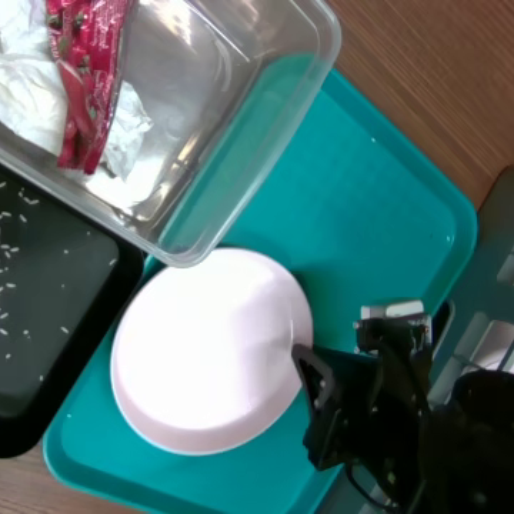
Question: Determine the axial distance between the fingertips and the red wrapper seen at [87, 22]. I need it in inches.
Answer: Roughly 9.8 in.

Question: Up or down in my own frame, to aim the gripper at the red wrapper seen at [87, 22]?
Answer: Move up.

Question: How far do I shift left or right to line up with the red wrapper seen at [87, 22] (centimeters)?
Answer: 7.0 cm to the left or so.

